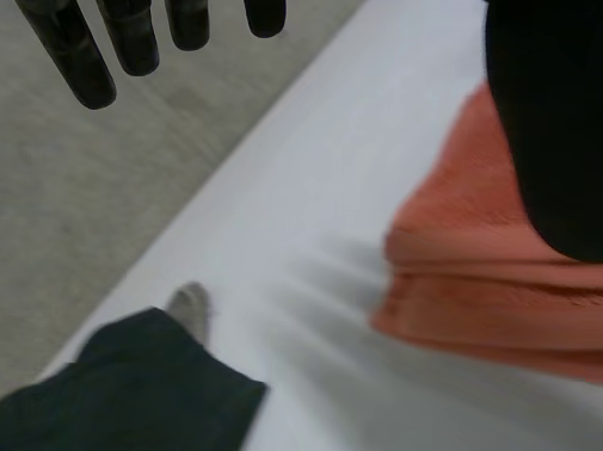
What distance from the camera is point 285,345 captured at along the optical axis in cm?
28.7

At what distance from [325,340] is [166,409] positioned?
0.339 ft

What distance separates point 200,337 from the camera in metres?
0.346

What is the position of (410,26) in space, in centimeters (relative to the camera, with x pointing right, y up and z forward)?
(12.0, 22.1, 51.9)

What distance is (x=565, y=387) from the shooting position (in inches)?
6.85

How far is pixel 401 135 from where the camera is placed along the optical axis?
1.192ft

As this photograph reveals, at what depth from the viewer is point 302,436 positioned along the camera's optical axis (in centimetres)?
23.1

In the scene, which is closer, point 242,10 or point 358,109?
point 358,109

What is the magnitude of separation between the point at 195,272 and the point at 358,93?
24.8 centimetres

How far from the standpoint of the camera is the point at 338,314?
0.276 meters

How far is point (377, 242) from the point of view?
0.295 meters

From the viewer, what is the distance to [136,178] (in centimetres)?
63.9

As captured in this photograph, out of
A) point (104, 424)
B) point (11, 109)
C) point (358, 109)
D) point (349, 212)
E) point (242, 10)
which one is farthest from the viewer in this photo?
point (242, 10)

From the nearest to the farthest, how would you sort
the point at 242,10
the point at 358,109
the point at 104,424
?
the point at 104,424 < the point at 358,109 < the point at 242,10

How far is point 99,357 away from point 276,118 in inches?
16.07

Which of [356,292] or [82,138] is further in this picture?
[82,138]

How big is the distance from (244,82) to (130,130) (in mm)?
182

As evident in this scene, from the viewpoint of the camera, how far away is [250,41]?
0.687 m

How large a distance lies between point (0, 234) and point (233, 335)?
0.413 m

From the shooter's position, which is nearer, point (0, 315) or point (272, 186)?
point (272, 186)

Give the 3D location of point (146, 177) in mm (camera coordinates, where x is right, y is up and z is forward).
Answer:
(-217, 68, 645)

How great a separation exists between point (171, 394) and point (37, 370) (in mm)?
434

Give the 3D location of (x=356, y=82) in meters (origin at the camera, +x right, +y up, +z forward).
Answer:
(0.060, 0.158, 0.517)
